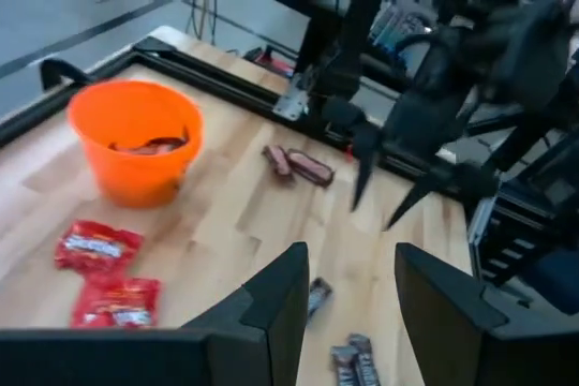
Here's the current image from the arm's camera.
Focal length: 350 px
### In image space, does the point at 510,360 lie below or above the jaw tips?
below

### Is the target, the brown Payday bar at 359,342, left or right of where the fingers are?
right

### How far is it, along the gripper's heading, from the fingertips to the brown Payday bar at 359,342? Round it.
25 cm

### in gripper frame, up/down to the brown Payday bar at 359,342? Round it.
down by 27 cm

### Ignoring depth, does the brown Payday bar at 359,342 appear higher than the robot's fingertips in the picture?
no

